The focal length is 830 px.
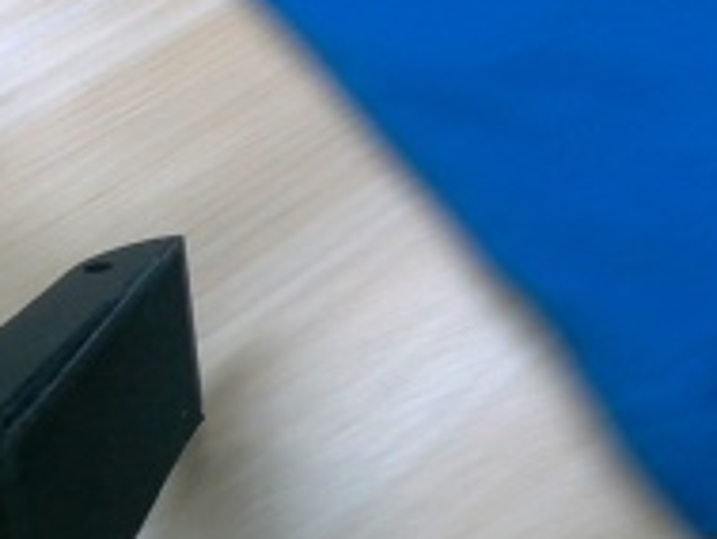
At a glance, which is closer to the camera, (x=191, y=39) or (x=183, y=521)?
(x=183, y=521)

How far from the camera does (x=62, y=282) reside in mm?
82

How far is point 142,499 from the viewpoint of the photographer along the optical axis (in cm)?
8.2

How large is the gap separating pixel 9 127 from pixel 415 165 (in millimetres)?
64

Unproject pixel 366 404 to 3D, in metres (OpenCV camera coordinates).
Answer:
(0.001, 0.017, 0.108)

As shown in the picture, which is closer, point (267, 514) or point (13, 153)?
point (267, 514)

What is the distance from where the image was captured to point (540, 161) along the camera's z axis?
11.9 cm

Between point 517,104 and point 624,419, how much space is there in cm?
5.0

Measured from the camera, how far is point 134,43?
140 mm

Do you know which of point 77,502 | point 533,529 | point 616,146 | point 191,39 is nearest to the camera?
point 77,502

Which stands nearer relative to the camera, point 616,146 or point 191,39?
point 616,146

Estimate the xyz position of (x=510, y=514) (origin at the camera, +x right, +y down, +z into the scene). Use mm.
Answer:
(18, 29, 99)

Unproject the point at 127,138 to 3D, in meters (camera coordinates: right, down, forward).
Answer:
(-0.035, -0.020, 0.132)

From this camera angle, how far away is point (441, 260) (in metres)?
0.115

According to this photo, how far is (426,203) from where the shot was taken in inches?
4.70

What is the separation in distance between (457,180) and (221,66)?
4.5cm

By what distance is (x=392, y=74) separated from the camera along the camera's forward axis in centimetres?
13.0

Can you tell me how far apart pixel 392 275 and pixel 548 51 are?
0.045m

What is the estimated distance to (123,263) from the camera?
84 mm

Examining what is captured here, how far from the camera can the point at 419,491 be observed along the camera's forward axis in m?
0.102

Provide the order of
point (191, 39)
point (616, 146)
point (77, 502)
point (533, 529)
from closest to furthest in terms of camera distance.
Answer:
point (77, 502), point (533, 529), point (616, 146), point (191, 39)

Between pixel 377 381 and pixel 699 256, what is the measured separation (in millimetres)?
47
